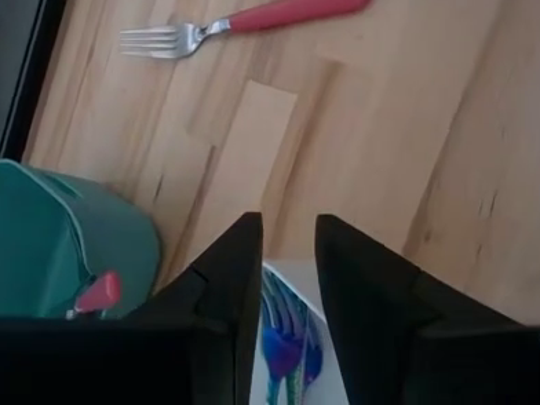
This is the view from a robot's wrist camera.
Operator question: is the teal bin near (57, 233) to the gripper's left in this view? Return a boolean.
True
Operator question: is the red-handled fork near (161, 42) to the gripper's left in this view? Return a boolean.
True
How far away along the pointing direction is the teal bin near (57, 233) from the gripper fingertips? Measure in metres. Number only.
0.253
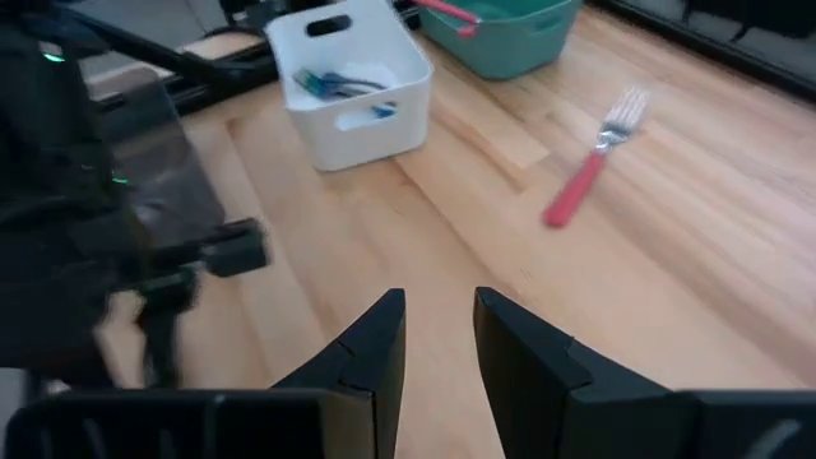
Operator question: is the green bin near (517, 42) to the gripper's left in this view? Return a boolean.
False
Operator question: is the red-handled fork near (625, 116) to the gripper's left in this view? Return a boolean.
False
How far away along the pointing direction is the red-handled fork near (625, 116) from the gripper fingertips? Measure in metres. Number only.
0.351
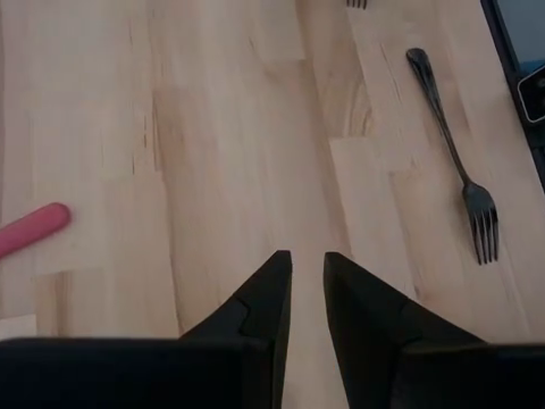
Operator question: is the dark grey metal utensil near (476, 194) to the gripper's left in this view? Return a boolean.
False
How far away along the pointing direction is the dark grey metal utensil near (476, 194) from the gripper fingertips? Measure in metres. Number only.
0.203
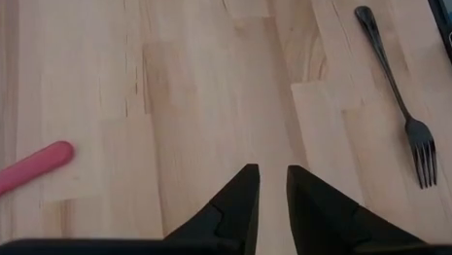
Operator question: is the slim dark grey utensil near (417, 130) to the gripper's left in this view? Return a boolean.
False
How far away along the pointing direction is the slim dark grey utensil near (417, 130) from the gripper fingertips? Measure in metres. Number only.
0.201
